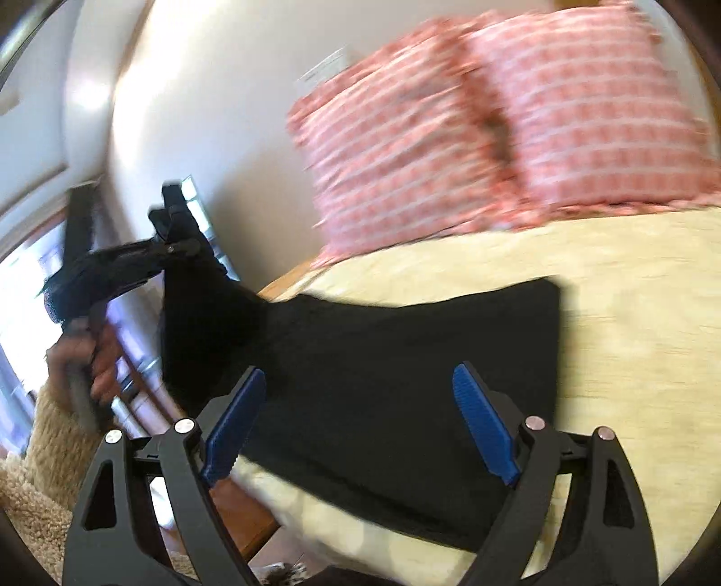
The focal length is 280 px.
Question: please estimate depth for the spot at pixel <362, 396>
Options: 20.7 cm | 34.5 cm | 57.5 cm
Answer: 20.7 cm

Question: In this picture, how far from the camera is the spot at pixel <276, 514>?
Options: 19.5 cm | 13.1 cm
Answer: 13.1 cm

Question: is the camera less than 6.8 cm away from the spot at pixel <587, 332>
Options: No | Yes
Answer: No

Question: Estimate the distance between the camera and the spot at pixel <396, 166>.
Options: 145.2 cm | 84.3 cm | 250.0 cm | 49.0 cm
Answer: 49.0 cm

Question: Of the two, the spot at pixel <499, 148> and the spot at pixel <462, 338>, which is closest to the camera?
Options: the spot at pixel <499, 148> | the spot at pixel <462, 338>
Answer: the spot at pixel <462, 338>

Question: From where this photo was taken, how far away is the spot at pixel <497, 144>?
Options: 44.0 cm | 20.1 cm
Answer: 44.0 cm

